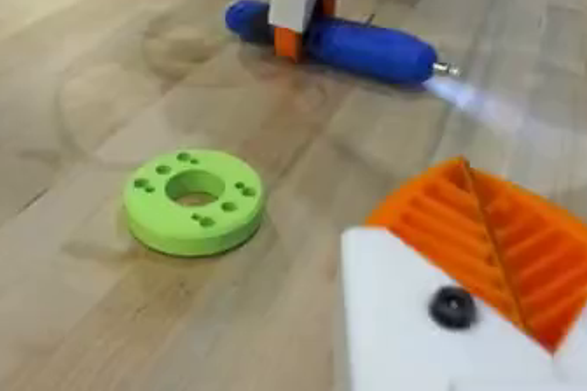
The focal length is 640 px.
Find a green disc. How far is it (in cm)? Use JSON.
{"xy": [194, 196], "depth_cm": 42.6}
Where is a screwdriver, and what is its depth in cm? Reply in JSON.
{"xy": [379, 53], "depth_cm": 57.1}
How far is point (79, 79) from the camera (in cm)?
54.6
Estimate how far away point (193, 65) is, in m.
0.582
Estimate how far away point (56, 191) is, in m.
0.427
